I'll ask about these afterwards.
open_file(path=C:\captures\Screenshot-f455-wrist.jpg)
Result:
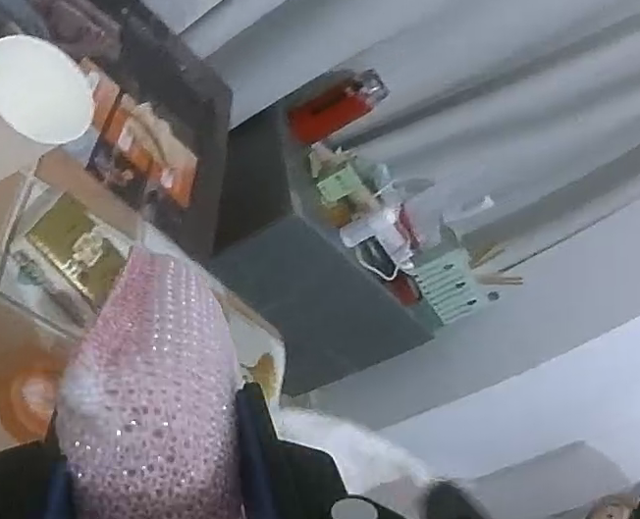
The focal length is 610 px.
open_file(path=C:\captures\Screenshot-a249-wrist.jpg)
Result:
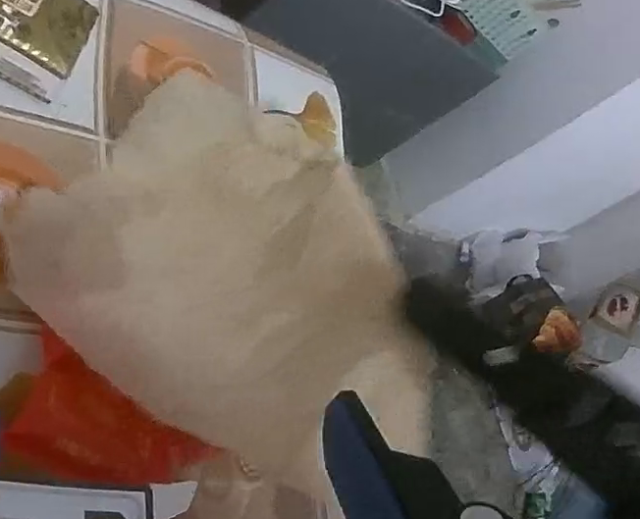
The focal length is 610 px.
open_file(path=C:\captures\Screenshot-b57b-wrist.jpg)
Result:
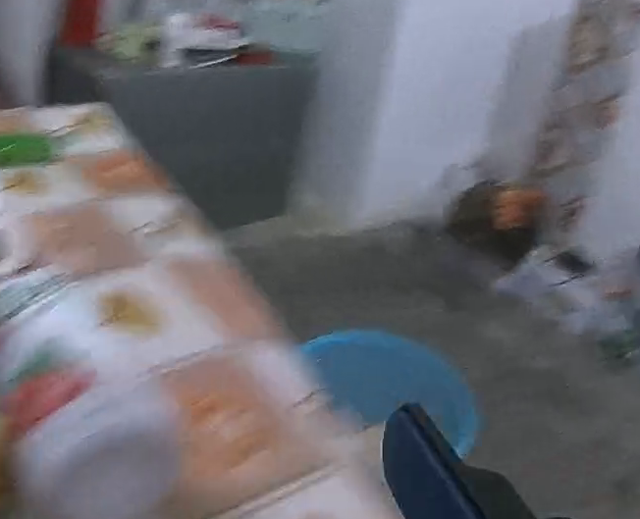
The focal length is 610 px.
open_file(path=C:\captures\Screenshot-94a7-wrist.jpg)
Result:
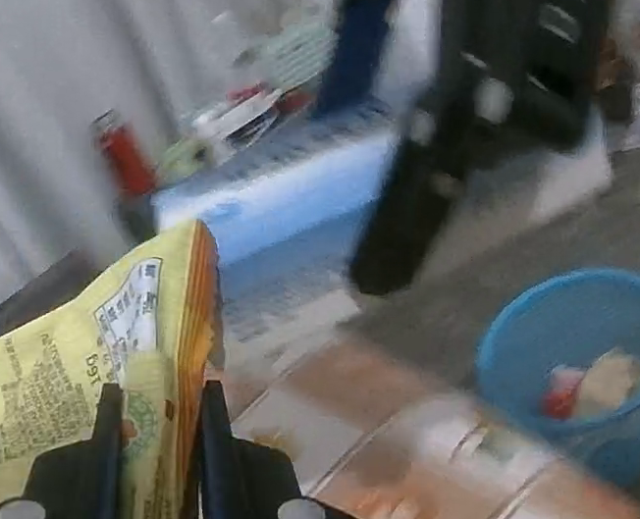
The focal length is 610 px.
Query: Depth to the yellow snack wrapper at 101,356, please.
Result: The distance from the camera to the yellow snack wrapper at 101,356 is 12.2 cm.
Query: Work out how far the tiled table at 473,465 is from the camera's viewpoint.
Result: From the lens, the tiled table at 473,465 is about 28.1 cm away.
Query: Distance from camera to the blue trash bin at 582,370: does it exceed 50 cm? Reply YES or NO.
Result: YES
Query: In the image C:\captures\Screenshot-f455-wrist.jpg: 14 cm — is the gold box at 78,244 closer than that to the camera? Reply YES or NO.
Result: NO
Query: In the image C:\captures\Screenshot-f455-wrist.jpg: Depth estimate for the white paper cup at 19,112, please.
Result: Along the camera's viewing axis, the white paper cup at 19,112 is 28.4 cm out.
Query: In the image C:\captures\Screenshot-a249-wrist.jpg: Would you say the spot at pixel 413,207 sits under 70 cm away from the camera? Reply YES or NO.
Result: NO
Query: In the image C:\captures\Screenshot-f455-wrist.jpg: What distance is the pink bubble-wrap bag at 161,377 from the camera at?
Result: The pink bubble-wrap bag at 161,377 sits 9.3 cm from the camera.
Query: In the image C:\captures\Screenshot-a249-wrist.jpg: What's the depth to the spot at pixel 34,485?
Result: The spot at pixel 34,485 appears at a camera distance of 13.5 cm.
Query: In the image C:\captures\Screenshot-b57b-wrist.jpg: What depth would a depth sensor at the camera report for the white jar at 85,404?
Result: Looking through the camera, the white jar at 85,404 is about 19.3 cm away.
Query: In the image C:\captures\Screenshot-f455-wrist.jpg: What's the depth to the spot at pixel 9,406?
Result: The image puts the spot at pixel 9,406 at a depth of 29.4 cm.
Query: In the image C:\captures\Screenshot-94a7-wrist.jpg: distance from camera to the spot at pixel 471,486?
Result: The spot at pixel 471,486 sits 26.9 cm from the camera.
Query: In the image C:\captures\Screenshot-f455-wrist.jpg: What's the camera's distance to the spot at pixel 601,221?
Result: The camera is separated from the spot at pixel 601,221 by 138.2 cm.
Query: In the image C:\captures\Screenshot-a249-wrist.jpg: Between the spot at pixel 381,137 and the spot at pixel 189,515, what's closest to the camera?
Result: In the comparison between the spot at pixel 381,137 and the spot at pixel 189,515, the closer to the camera is the spot at pixel 189,515.
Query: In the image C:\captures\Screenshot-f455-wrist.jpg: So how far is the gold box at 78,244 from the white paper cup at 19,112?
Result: The straight-line distance between the gold box at 78,244 and the white paper cup at 19,112 is 10.1 cm.
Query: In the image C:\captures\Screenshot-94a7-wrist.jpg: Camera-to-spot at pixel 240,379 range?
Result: The camera sees the spot at pixel 240,379 at a depth of 42.2 cm.
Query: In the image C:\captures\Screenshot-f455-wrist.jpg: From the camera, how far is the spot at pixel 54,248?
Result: Relative to the camera, the spot at pixel 54,248 sits at a depth of 33.9 cm.
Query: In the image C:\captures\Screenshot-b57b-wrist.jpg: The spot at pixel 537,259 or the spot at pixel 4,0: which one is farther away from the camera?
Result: Of the spot at pixel 537,259 and the spot at pixel 4,0, the more remote from the camera is the spot at pixel 537,259.
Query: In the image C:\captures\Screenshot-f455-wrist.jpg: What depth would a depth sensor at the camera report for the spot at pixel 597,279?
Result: Seen from the camera, the spot at pixel 597,279 lies at a depth of 131.5 cm.
